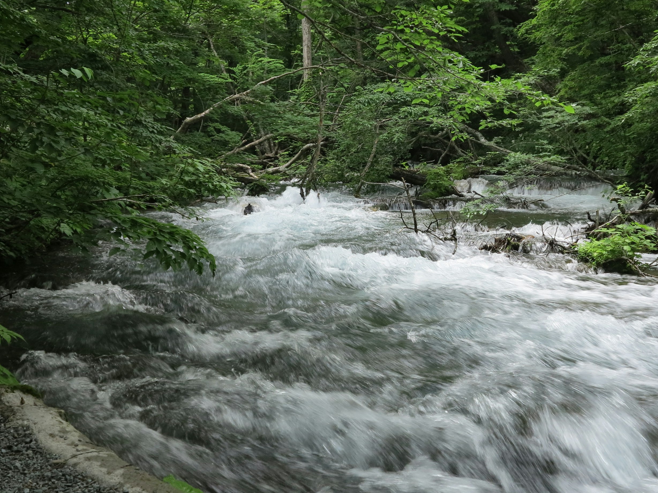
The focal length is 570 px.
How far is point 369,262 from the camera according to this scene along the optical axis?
852cm

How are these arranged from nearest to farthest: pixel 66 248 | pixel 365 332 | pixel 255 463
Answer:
pixel 255 463, pixel 365 332, pixel 66 248

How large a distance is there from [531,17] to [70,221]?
19.8 m

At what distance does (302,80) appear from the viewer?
1780cm

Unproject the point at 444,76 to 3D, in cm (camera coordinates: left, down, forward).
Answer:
(-94, -136, 451)

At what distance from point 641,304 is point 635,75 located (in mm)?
8811

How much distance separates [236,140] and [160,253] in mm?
13229

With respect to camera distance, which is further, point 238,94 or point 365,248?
point 238,94

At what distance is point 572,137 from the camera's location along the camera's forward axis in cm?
1271

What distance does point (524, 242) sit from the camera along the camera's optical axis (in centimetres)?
907

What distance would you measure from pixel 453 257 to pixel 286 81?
14.5 m

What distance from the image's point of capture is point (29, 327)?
548cm

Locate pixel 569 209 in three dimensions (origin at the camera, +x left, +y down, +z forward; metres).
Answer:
(-5.88, -0.90, 13.38)

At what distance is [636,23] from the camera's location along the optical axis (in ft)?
44.2

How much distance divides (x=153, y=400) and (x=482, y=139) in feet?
22.0

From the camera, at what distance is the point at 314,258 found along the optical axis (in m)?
8.77

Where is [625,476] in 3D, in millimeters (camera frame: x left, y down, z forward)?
(-1815, 1406, 3272)

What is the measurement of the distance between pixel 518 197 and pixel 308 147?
597cm

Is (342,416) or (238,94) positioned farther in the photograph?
(238,94)

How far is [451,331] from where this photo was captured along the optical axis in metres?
5.76

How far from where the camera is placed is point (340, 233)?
10916 millimetres

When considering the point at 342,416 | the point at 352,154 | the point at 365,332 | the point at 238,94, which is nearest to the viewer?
the point at 342,416
